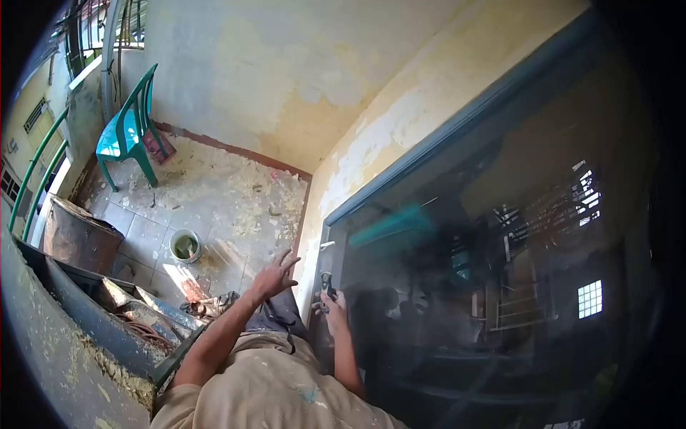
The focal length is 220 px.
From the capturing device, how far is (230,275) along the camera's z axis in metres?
1.242

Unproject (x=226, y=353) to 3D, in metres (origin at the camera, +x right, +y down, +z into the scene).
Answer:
(-0.198, 0.258, 0.322)

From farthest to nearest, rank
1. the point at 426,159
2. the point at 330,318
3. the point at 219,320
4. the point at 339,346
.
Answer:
the point at 426,159 > the point at 330,318 > the point at 339,346 > the point at 219,320

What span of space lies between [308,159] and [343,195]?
66.7cm

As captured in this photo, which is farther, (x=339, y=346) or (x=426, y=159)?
(x=426, y=159)

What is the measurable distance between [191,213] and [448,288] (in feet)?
7.413

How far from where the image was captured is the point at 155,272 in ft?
3.283

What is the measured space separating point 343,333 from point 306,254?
80.1 cm

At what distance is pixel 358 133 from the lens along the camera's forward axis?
1105mm

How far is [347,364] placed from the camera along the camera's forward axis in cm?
40.9

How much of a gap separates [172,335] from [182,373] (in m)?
0.416

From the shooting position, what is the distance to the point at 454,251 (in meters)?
1.807

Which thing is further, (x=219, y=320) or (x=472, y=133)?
(x=472, y=133)

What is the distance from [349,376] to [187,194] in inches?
57.63

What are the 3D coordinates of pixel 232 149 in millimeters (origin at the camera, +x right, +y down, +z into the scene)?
(-764, -526, 1540)

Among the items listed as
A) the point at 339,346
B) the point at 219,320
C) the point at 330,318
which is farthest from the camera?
the point at 330,318

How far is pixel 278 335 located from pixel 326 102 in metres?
1.136

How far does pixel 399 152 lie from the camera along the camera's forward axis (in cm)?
70.0

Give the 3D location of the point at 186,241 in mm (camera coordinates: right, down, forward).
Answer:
(-856, 147, 1096)

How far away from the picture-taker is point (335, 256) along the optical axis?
1.092 metres

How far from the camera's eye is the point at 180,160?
1.303 meters

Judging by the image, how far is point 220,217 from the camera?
53.53 inches
